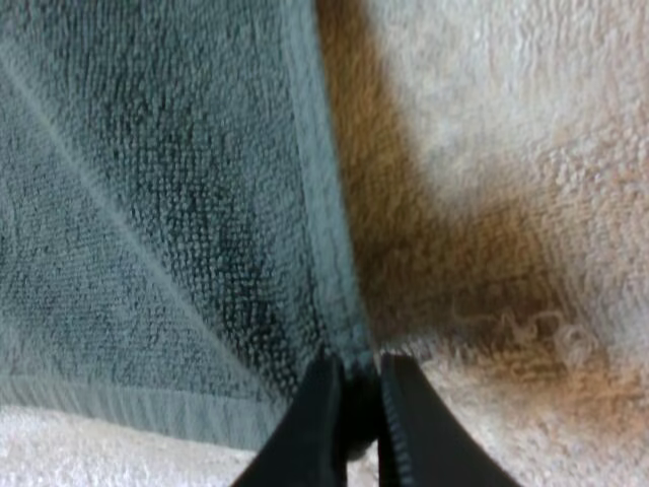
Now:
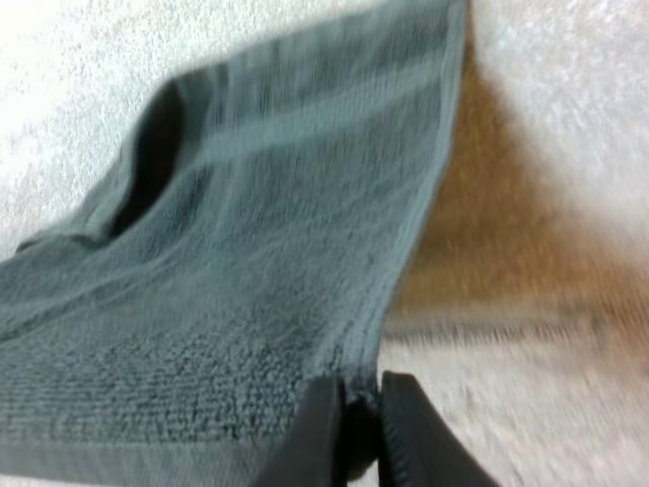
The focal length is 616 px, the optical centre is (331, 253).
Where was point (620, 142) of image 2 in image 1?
[575, 22]
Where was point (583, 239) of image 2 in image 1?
[529, 202]
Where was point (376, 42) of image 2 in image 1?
out of view
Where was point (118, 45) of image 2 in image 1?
out of view
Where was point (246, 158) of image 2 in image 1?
out of view
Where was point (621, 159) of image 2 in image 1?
[580, 54]
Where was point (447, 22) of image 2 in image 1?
out of view
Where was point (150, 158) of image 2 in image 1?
out of view
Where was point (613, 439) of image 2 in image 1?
out of view
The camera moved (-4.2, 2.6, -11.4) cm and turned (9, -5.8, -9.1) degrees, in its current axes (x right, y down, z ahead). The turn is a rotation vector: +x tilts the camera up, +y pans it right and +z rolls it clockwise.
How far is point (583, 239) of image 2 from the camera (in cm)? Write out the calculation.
Same point in image 1: (529, 202)
Lens distortion: small
Without the rotation = (529, 202) rotated by (-9, 5.8, 9.1) degrees = (599, 337)
Parallax in y = 337 - 239 = 98 px
Pixels from centre = 337 - 253 = 84 px
Depth = (focal length * move down - pixels from centre * move ahead) / parallax = (616 * 2.6 - 84 * (-11.4)) / 98 = (1601.6 - (-957.6)) / 98 = 2559.2 / 98 = 26.1 cm
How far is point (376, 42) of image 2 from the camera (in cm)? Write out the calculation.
Same point in image 1: out of view, so can't triangulate
Depth ~ 32.0 cm
